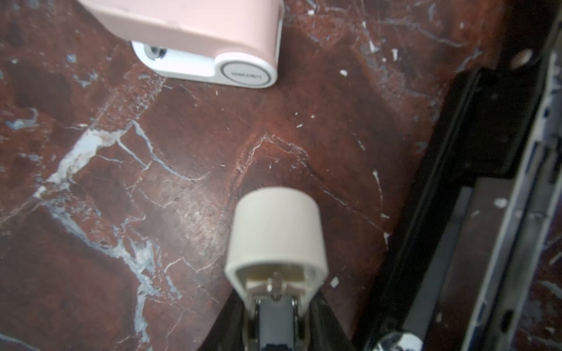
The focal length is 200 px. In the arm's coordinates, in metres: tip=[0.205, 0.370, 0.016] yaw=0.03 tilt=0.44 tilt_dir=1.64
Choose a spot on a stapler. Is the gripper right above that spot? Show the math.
Stapler: pixel (211, 40)
Spot straight below the gripper: (271, 289)
Offset right in the picture ≈ -0.019 m
Offset up in the picture ≈ 0.094 m
Picture right, in the arm's axes = (cos(yaw), sin(yaw)) = (cos(0.03), sin(0.03)) = (1.000, 0.030)
Picture up, in the arm's axes = (-sin(yaw), cos(yaw)) = (-0.030, 1.000)
Move = offset right * picture right + offset up * picture up = -0.019 * (1.000, 0.030) + 0.094 * (-0.030, 1.000) = (-0.022, 0.093) m
Goal = tip + move = (0.205, 0.370) + (-0.022, 0.093) = (0.183, 0.463) m
Length of the move = sqrt((-0.022)^2 + 0.093^2) = 0.096 m
Lined up (within 0.02 m)? 0.096 >= 0.02, so no
